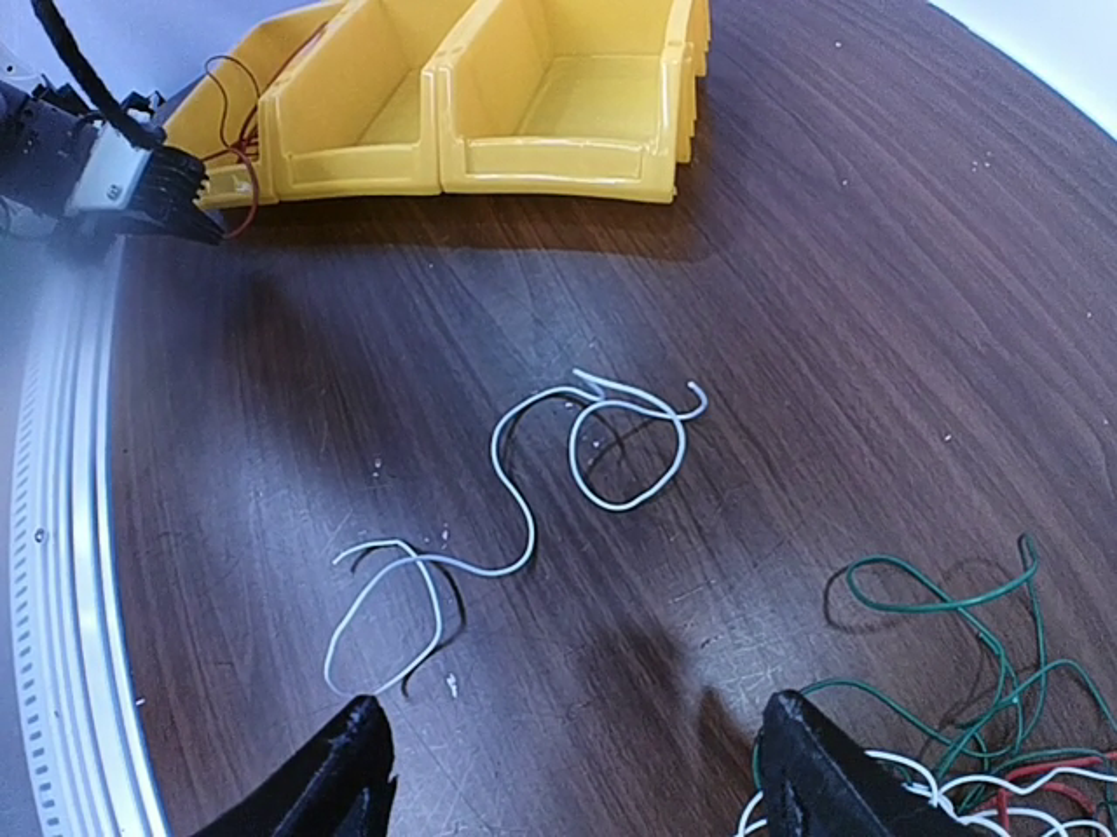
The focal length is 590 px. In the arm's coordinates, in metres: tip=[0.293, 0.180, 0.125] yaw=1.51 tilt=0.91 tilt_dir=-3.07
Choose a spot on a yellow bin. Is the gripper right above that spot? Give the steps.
Yellow bin: pixel (564, 95)
Where the gripper would land: (632, 714)
Error right in the picture: about -0.018 m
Error up in the picture: about 0.348 m
Picture right, in the arm's axes = (cos(yaw), sin(yaw)) = (cos(1.51), sin(1.51)) = (0.061, 0.998)
Picture up, in the arm's axes = (-sin(yaw), cos(yaw)) = (-0.998, 0.061)
Move = error right * picture right + error up * picture up = -0.018 * (0.061, 0.998) + 0.348 * (-0.998, 0.061) = (-0.348, 0.003) m
New position = tip + move = (0.293, 0.180) + (-0.348, 0.003) = (-0.055, 0.183) m
Length of the move = sqrt((-0.348)^2 + 0.003^2) = 0.348 m
Lined up (within 0.02 m)? 0.348 >= 0.02, so no
